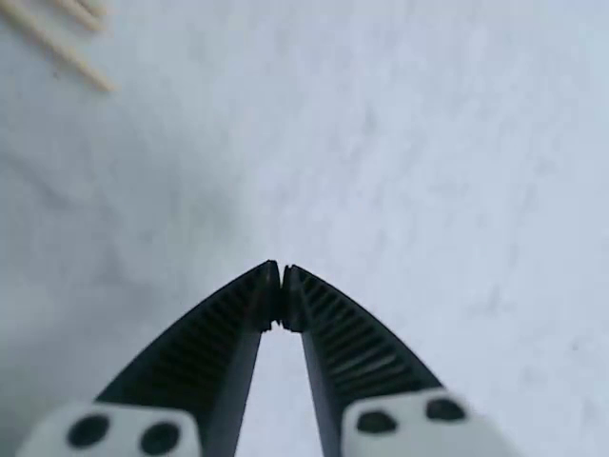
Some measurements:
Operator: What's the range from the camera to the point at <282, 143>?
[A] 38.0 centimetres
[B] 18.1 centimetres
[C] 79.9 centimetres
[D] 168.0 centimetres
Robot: B
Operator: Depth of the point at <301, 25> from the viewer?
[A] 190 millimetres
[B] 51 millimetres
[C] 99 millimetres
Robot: A
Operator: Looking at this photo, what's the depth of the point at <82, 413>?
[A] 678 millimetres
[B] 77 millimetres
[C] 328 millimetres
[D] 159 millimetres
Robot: B
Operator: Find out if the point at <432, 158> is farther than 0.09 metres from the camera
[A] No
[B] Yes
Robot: B
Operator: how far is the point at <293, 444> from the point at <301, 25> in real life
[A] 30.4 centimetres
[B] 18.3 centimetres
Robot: B
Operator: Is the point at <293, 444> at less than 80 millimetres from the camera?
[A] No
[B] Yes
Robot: A
